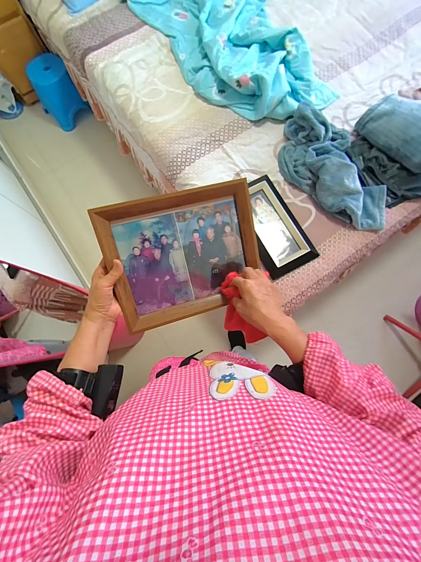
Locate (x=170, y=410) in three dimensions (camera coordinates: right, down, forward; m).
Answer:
(-0.042, 0.137, 0.258)

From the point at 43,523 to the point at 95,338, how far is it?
0.230m

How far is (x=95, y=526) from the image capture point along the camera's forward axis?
15.5 cm

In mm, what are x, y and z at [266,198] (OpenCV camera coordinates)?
(227, -329, 976)

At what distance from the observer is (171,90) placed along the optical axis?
1140mm

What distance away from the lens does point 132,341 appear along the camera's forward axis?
137.4cm

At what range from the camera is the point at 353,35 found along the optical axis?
120.5cm

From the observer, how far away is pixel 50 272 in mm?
1193

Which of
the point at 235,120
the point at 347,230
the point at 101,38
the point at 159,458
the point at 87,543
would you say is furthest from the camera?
the point at 101,38

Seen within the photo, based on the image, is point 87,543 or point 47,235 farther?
point 47,235

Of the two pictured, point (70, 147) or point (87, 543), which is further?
point (70, 147)

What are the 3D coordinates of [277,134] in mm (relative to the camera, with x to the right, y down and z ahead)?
(288, -630, 1050)

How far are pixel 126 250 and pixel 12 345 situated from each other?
3.085 feet

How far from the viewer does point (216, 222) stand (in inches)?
18.59

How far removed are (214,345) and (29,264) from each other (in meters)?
1.001

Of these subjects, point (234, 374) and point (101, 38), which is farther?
point (101, 38)

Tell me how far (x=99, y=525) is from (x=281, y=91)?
129.9 cm

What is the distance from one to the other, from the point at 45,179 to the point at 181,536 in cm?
204.9

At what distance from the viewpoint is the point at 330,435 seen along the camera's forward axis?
227 millimetres

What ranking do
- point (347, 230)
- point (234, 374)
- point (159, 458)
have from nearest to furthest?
1. point (159, 458)
2. point (234, 374)
3. point (347, 230)

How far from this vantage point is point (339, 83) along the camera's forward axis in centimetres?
111.8

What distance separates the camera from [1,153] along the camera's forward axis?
1.609 meters

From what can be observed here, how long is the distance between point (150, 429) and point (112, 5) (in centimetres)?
193.5
